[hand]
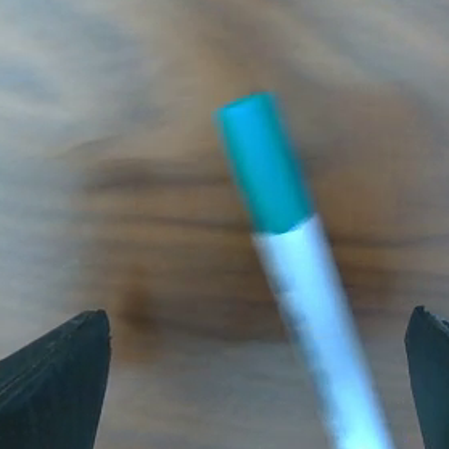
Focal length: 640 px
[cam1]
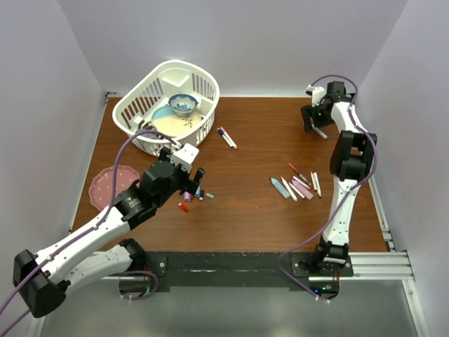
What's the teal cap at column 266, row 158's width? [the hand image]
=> 1.4 cm
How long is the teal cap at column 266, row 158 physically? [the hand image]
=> 3.1 cm
